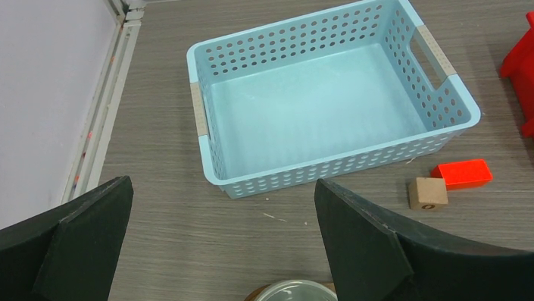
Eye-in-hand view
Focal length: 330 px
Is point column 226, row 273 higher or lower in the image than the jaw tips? Point column 226, row 273 is lower in the image.
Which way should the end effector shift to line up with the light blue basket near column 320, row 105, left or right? To line up with the light blue basket, the gripper must shift right.
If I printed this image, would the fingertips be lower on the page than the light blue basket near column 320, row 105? Yes.
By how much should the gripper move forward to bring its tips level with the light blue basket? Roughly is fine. Measured along the approach axis, the fingertips are short of the light blue basket by 256 mm.
